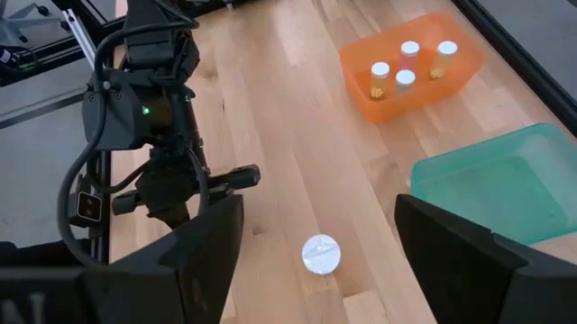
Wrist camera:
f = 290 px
Exercise: find the lateral displacement from the fingertips to the white cap at column 321, row 250. Measure in cm.
2.9 to the right
So how far away from us is the white cap at column 321, row 250 in this picture, in cm?
34.4
Which way in the onboard image, up or down, gets the tool pointing at the white cap at column 321, row 250?
down
